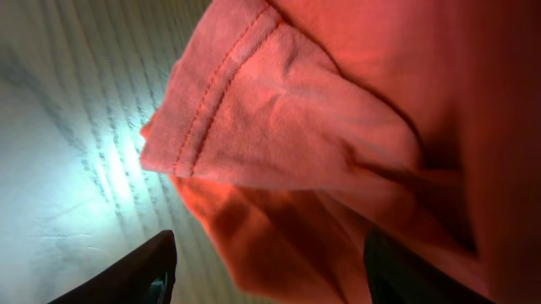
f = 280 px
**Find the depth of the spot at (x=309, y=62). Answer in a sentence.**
I'd estimate 12.7 centimeters.

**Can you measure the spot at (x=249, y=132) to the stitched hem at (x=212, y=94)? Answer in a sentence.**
It's about 2.4 centimeters.

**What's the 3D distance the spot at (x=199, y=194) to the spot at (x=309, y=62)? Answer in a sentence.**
It's about 8.3 centimeters.

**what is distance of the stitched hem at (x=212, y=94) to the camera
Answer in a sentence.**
It's 12.6 centimeters away.

